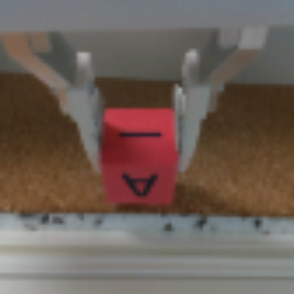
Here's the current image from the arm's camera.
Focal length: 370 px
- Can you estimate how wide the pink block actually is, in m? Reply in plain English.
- That'd be about 0.034 meters.
